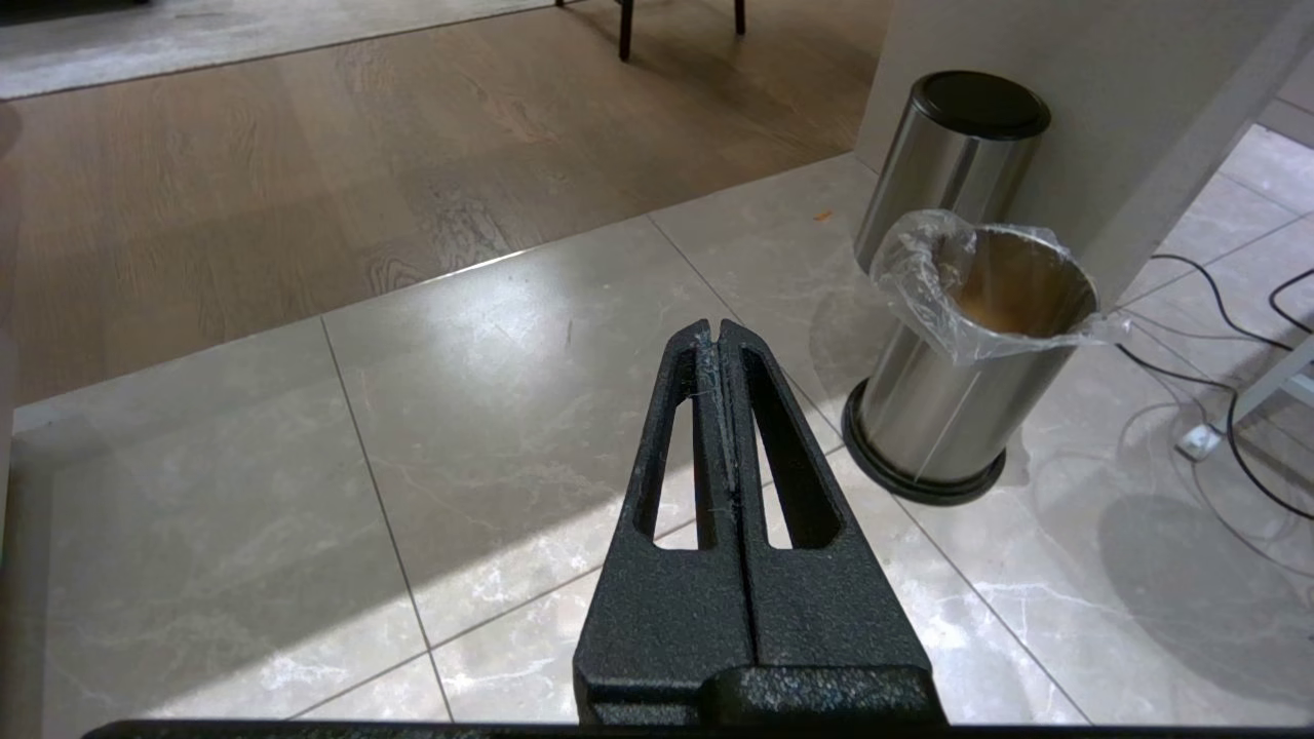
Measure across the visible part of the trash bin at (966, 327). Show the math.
Physical size ≈ 37.8 cm
Opposite edges: (853, 455), (1051, 233)
Apparent size = √((1051 - 853)² + (455 - 233)²) = 297 px
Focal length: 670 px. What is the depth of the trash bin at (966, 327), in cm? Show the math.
Distance = focal length · physical size / apparent size = 670 · 37.8 / 297 = 85.3 cm
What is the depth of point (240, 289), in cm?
115.4
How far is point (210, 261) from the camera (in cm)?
120.7
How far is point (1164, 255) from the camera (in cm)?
128.4
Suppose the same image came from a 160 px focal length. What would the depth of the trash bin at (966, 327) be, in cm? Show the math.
Distance = focal length · physical size / apparent size = 160 · 37.8 / 297 = 20.4 cm
